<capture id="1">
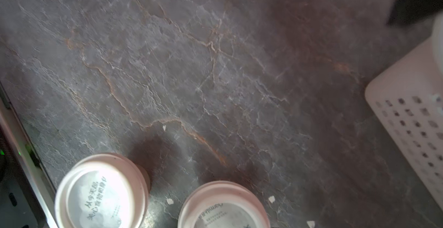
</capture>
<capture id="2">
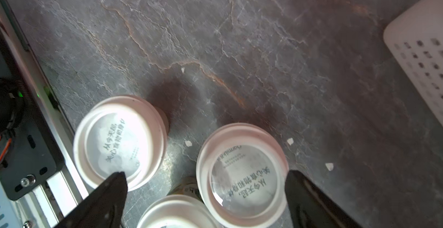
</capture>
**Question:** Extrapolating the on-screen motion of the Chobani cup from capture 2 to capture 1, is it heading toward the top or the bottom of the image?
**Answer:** The bottom

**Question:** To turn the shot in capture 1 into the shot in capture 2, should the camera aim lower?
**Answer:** Yes

